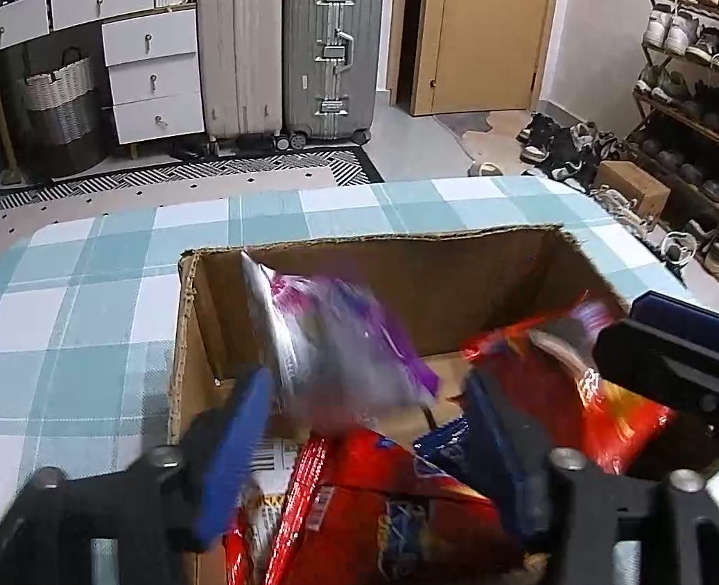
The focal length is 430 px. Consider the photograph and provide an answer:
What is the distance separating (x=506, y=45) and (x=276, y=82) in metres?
1.42

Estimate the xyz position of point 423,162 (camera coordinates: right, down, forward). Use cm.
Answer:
(25.5, -51.2, 162.5)

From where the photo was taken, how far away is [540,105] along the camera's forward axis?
2.39 meters

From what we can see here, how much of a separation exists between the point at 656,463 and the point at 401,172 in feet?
4.88

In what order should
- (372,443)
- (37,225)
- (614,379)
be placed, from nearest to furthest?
1. (614,379)
2. (372,443)
3. (37,225)

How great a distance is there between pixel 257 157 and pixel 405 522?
5.254 ft

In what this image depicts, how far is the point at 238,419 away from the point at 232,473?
14 millimetres

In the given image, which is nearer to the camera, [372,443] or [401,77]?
[372,443]

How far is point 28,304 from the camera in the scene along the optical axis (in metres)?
0.29

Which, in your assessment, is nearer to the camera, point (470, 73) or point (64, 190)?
point (64, 190)

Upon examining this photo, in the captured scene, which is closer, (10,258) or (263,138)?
(10,258)

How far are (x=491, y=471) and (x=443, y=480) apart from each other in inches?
1.60

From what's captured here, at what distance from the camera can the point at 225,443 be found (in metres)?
0.09

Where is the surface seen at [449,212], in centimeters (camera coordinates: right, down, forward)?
(9.2, -8.1, 42.6)

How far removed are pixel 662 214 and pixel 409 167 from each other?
1.03m

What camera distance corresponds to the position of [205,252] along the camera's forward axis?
0.608 feet

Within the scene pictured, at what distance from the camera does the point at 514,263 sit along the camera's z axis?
0.23 meters

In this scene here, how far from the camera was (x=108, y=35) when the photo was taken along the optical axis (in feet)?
3.62

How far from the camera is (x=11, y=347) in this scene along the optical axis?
0.835ft

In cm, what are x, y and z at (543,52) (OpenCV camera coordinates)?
(113.5, -146.3, 215.6)

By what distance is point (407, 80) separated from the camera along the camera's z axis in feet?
6.62

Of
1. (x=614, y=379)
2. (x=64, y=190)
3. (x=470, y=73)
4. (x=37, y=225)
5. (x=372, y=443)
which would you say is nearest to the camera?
(x=614, y=379)

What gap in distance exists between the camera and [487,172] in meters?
1.47
